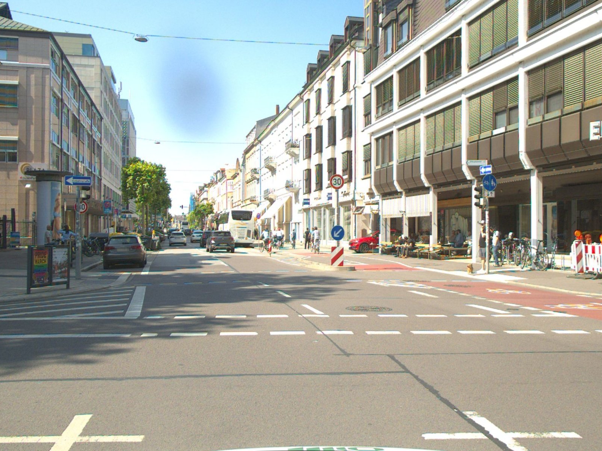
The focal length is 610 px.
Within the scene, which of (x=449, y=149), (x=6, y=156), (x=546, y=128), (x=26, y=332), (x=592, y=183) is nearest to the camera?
(x=26, y=332)

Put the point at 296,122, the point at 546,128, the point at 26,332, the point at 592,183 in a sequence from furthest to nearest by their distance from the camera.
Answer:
the point at 296,122
the point at 592,183
the point at 546,128
the point at 26,332

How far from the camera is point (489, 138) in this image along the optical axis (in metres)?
25.8

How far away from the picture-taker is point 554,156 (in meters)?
21.9

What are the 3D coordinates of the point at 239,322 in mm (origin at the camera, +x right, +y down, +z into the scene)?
(-972, 1461, 9641)

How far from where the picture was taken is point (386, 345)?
7711 mm

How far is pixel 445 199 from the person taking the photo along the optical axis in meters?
36.7

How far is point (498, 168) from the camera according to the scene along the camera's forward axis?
25455 mm

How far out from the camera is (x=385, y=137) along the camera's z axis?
130 feet

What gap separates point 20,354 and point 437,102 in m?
26.6

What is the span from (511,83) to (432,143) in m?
7.62

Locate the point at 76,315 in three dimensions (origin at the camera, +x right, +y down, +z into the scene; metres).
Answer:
(-3.86, 1.49, 10.51)

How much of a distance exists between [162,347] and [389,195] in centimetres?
3215

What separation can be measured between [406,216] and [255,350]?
97.9 feet

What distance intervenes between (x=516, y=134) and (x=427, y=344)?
1810cm

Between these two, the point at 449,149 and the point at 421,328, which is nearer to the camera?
the point at 421,328

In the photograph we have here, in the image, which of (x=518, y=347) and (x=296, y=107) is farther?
(x=296, y=107)

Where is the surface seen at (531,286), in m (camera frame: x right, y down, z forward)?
(6.59, 1.67, 17.32)

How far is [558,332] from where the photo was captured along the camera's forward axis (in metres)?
8.80

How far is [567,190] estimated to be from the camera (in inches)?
1013

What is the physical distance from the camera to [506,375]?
621 cm

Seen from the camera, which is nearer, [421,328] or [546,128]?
[421,328]

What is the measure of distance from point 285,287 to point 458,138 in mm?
16097
